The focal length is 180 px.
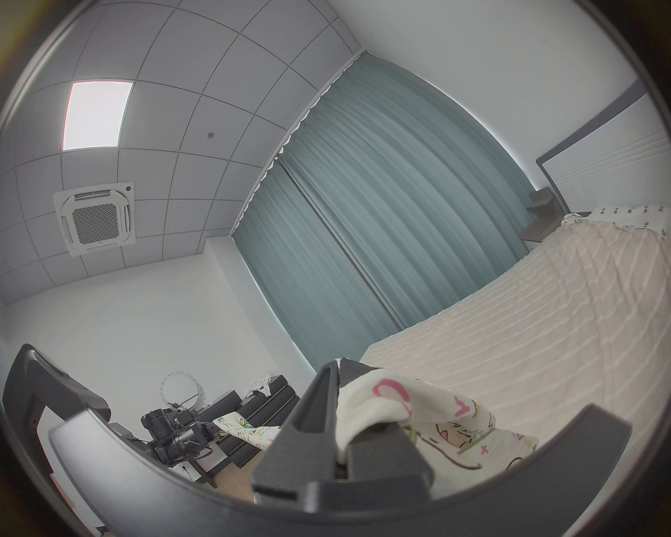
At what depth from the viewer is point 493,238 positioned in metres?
1.19

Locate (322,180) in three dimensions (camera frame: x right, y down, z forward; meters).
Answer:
(-0.147, -0.952, 1.848)

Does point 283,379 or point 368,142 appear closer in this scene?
point 368,142

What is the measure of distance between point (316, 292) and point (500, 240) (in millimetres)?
1971

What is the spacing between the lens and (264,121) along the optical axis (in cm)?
156.4

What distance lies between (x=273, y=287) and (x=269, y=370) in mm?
1239

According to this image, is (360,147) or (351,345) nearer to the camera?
(360,147)

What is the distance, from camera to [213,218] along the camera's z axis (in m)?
2.31

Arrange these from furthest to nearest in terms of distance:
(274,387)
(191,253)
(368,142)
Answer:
1. (191,253)
2. (274,387)
3. (368,142)

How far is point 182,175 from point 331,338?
2.59 m

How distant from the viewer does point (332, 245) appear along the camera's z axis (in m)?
1.95

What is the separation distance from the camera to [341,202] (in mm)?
1792

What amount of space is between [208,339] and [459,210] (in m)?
3.25

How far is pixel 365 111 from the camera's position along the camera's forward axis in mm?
1448

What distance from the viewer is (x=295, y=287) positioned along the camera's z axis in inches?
92.41

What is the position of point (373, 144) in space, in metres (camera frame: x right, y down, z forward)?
(0.361, -1.179, 1.503)

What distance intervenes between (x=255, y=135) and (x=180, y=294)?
7.775 ft

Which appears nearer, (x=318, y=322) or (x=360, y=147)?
(x=360, y=147)

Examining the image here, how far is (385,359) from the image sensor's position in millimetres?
1162

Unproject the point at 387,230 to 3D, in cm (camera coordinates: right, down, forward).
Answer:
(48.5, -35.0, 162.9)

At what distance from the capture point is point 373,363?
48.43 inches

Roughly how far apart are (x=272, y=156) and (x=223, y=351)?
106.96 inches

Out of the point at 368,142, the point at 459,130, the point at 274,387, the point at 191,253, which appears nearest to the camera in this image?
the point at 459,130
